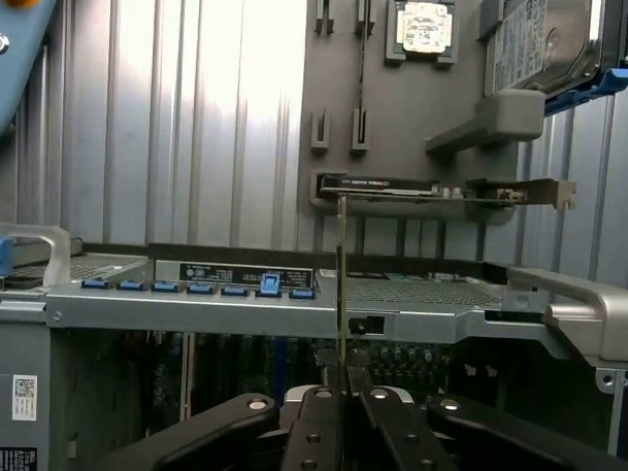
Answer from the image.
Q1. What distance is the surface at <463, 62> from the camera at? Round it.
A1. 15 in

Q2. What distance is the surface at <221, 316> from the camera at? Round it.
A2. 9 in

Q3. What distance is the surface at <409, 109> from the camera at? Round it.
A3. 15 in

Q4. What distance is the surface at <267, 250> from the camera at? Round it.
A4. 15 in

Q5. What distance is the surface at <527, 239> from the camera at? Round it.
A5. 16 in

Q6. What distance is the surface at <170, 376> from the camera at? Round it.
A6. 15 in

